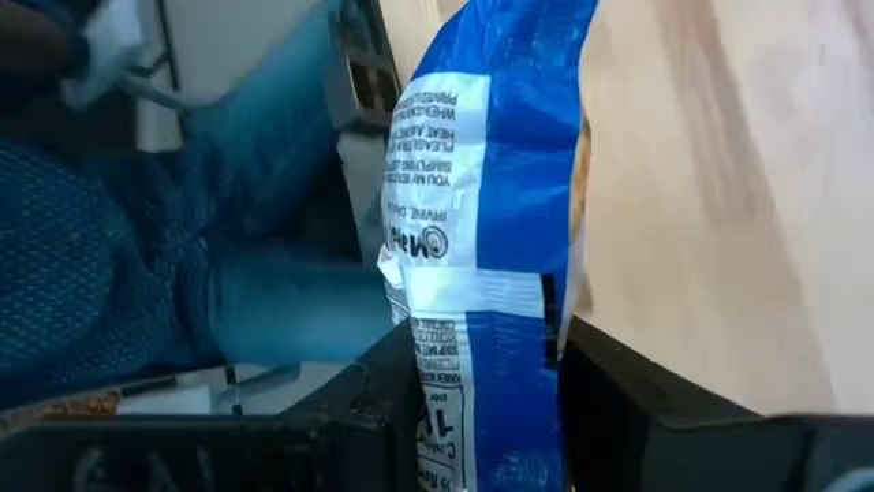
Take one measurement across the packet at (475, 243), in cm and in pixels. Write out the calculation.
True span ≈ 3.3 cm
Endpoints: (385, 240), (581, 248)
Span in pixels = √((581 − 385)² + (248 − 240)²) = 196 px
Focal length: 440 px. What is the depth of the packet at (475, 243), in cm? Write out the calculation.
Distance from the camera = focal length × true span ÷ span in pixels = 440 × 3.3 ÷ 196 = 7.4 cm
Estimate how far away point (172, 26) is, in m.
1.946
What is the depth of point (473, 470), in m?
0.077
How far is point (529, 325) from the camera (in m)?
0.071
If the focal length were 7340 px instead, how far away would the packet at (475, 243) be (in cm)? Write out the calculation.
Distance from the camera = focal length × true span ÷ span in pixels = 7340 × 3.3 ÷ 196 = 123.6 cm
